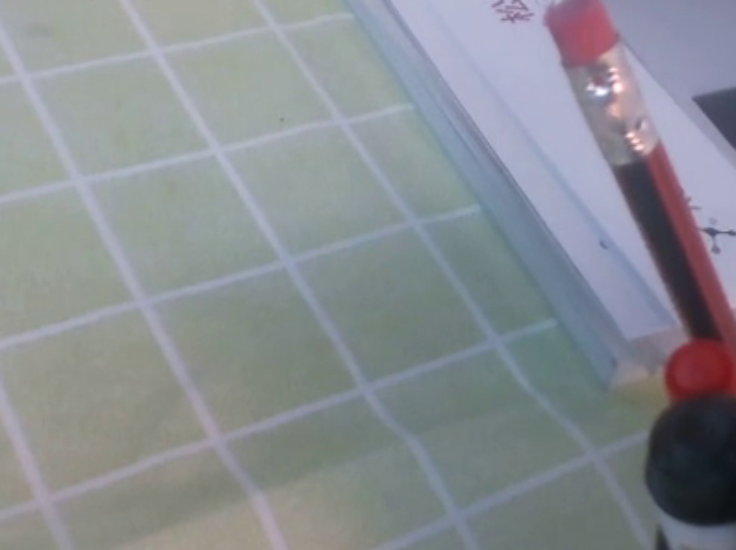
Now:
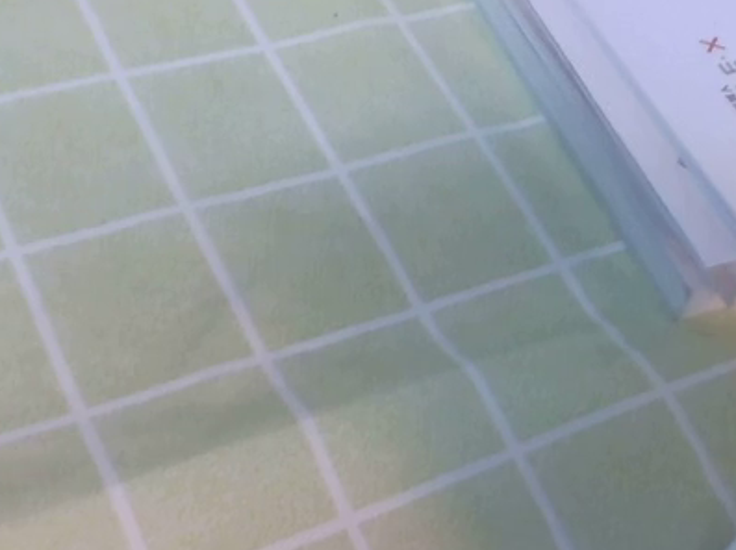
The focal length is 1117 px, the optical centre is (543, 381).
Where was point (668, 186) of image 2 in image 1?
[591, 267]
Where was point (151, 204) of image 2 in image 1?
[109, 301]
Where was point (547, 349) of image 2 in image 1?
[485, 421]
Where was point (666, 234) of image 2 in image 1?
[591, 311]
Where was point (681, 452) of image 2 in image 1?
[611, 513]
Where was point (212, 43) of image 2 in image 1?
[166, 149]
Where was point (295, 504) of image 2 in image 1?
out of view
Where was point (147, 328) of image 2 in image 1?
[106, 416]
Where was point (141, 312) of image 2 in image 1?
[101, 401]
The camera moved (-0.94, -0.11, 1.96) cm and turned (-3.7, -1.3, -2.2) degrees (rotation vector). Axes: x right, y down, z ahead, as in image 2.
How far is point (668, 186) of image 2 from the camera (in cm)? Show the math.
Same point in image 1: (591, 267)
Lens distortion: small
Corrected for the turn = (591, 267) rotated by (3.7, 1.3, 2.2) degrees = (623, 196)
Shift in x = 623 - 668 = -45 px
Pixels from centre = 623 - 543 = 80 px
Depth = (focal length * move right - pixels from centre * move ahead) / shift = (1117 * (-0.94) - 80 * 1.96) / (-45) = (-1049.98 - 156.8) / (-45) = -1206.78 / (-45) = 26.8 cm
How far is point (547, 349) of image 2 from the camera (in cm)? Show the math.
Same point in image 1: (485, 421)
Lens distortion: small
Corrected for the turn = (485, 421) rotated by (3.7, 1.3, 2.2) degrees = (510, 347)
Shift in x = 510 - 547 = -37 px
Pixels from centre = 510 - 543 = -33 px
Depth = (focal length * move right - pixels from centre * move ahead) / shift = (1117 * (-0.94) - (-33) * 1.96) / (-37) = (-1049.98 - (-64.68)) / (-37) = -985.3 / (-37) = 26.6 cm
